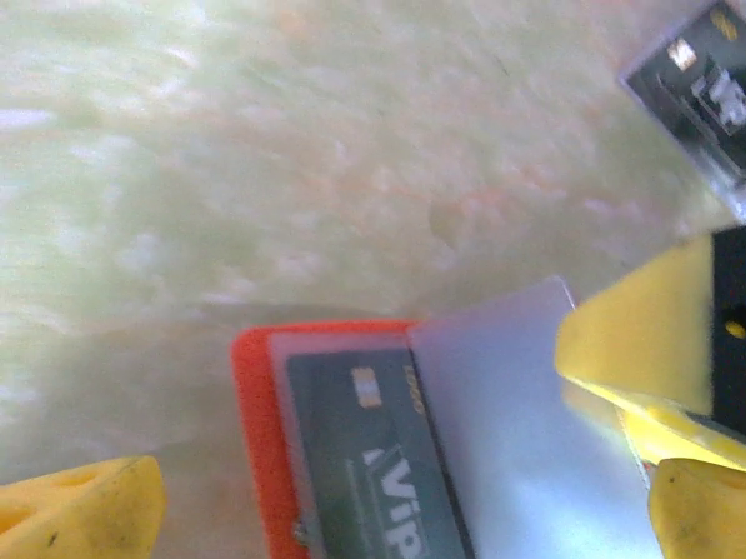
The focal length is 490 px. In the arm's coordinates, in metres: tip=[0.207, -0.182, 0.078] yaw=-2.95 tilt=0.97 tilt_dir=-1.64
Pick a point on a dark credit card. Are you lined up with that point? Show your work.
Dark credit card: at (395, 543)
Spot straight below the gripper: (361, 466)
Error right in the picture ≈ 0.011 m
Error up in the picture ≈ -0.017 m
Picture right, in the arm's axes = (cos(yaw), sin(yaw)) = (cos(-2.95), sin(-2.95)) = (-0.982, -0.190)
Picture up, in the arm's axes = (-sin(yaw), cos(yaw)) = (0.190, -0.982)
Move = error right * picture right + error up * picture up = 0.011 * (-0.982, -0.190) + (-0.017) * (0.190, -0.982) = (-0.014, 0.015) m
Goal = tip + move = (0.207, -0.182) + (-0.014, 0.015) = (0.193, -0.167) m
Distance to move = sqrt((-0.014)^2 + 0.015^2) = 0.021 m
Lined up (within 0.02 m)? 0.021 >= 0.02, so no
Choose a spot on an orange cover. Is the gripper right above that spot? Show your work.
Orange cover: at (259, 407)
Spot straight below the gripper: (361, 466)
Error right in the picture ≈ -0.026 m
Error up in the picture ≈ 0.013 m
Picture right, in the arm's axes = (cos(yaw), sin(yaw)) = (cos(-2.95), sin(-2.95)) = (-0.982, -0.190)
Picture up, in the arm's axes = (-sin(yaw), cos(yaw)) = (0.190, -0.982)
Move = error right * picture right + error up * picture up = -0.026 * (-0.982, -0.190) + 0.013 * (0.190, -0.982) = (0.028, -0.008) m
Goal = tip + move = (0.207, -0.182) + (0.028, -0.008) = (0.235, -0.190) m
Distance to move = sqrt(0.028^2 + (-0.008)^2) = 0.029 m
Lined up (within 0.02 m)? 0.029 >= 0.02, so no
